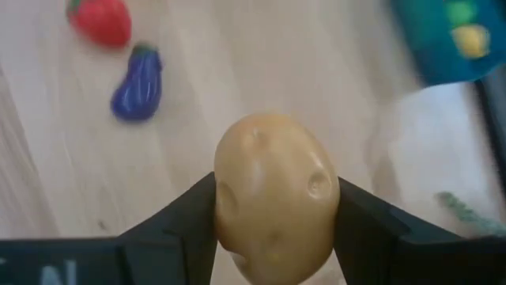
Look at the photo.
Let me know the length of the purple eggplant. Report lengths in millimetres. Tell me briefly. Tip to tip, the purple eggplant measures about 65 mm.
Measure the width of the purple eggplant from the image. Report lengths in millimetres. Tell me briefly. The purple eggplant is approximately 30 mm in width.
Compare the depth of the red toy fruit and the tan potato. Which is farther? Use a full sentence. Ranking the red toy fruit and the tan potato by depth, the farther comes out as the red toy fruit.
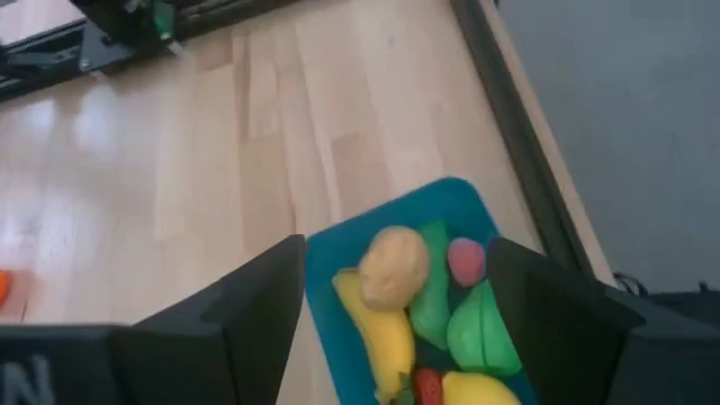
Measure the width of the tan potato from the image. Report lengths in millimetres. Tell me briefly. The tan potato is approximately 44 mm in width.
